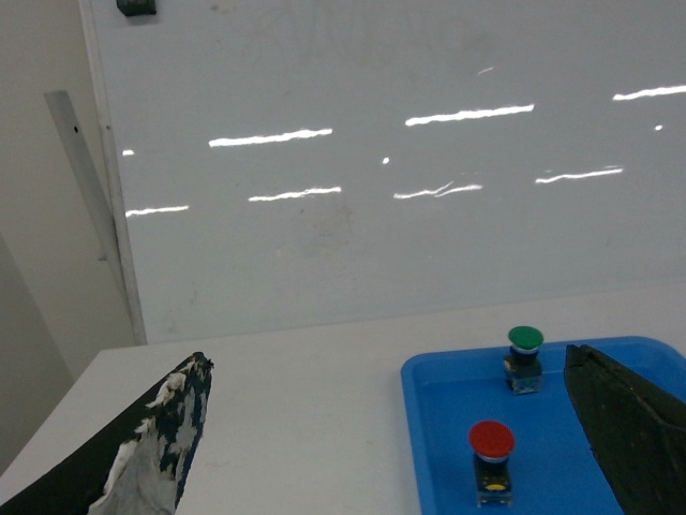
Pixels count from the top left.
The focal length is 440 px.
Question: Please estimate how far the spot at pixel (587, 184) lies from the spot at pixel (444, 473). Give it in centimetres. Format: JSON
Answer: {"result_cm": 51.3}

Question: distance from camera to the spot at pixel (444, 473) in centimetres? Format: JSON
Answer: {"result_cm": 41.9}

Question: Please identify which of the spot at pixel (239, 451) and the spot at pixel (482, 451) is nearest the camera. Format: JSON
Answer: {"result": "spot at pixel (482, 451)"}

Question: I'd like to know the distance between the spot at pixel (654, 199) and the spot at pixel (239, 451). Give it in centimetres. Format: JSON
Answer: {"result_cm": 71.8}

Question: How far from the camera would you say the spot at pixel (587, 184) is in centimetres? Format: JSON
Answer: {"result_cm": 68.8}

